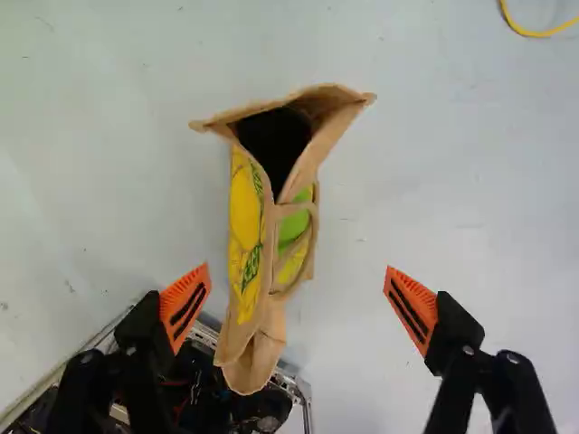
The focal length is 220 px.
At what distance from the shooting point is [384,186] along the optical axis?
1.885ft

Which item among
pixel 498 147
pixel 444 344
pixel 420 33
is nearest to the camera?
pixel 444 344

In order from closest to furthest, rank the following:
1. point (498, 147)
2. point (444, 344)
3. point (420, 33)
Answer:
point (444, 344), point (420, 33), point (498, 147)

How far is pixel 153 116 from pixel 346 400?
104.2cm

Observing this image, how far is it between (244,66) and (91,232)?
0.591 m

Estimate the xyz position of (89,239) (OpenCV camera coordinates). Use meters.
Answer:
(-0.572, 0.033, 0.581)

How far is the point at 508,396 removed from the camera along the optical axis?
0.088 meters

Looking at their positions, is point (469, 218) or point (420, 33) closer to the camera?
point (420, 33)

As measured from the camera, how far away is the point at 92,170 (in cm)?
54.3

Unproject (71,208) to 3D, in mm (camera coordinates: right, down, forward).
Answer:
(-603, -50, 560)

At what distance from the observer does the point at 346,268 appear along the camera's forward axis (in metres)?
0.629

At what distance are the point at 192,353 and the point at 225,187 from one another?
44.1 cm

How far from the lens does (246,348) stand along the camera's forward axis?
14.33 inches

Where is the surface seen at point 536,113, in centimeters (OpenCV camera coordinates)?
(62.1, -29.6, 53.5)

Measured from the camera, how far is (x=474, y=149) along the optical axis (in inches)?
21.85

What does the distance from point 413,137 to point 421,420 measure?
0.994 m

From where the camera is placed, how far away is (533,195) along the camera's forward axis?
588 millimetres

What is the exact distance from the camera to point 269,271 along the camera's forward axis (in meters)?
0.279

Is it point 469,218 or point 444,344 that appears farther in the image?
point 469,218

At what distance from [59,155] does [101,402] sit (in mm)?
720

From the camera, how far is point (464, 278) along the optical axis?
0.646 m

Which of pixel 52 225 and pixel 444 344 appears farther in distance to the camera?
pixel 52 225
